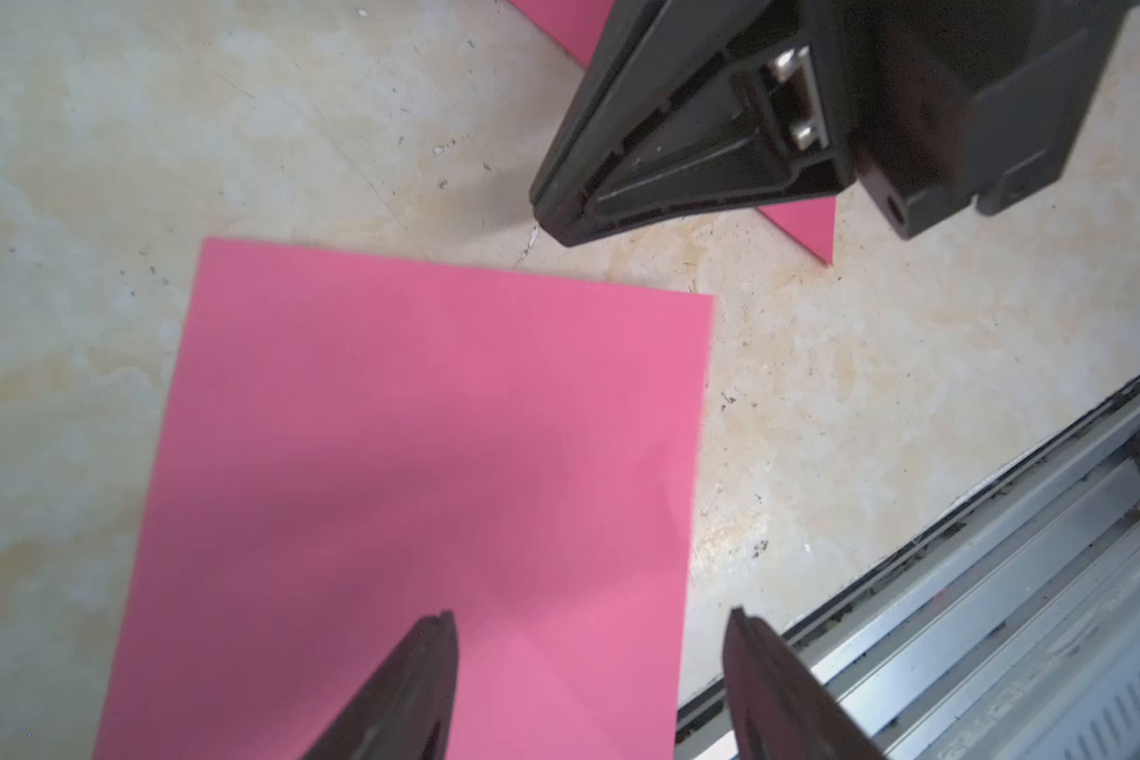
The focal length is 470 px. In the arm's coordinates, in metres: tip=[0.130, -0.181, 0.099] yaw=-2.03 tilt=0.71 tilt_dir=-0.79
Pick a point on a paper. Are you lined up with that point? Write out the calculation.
Paper: at (428, 445)
Going straight down, the gripper lands at: (508, 544)
Gap right in the image ≈ -0.031 m
Gap up in the image ≈ 0.034 m
Image right, in the arm's axes = (cos(yaw), sin(yaw)) = (cos(-2.03), sin(-2.03)) = (-0.443, -0.896)
Image up, in the arm's axes = (-sin(yaw), cos(yaw)) = (0.896, -0.443)
Move = gap right × image right + gap up × image up = -0.031 × (-0.443, -0.896) + 0.034 × (0.896, -0.443) = (0.044, 0.013) m
Goal = tip + move = (0.130, -0.181) + (0.044, 0.013) = (0.174, -0.168) m
Length of the move = √(0.044² + 0.013²) = 0.046 m
Lined up (within 0.02 m)? 0.046 ≥ 0.02, so no
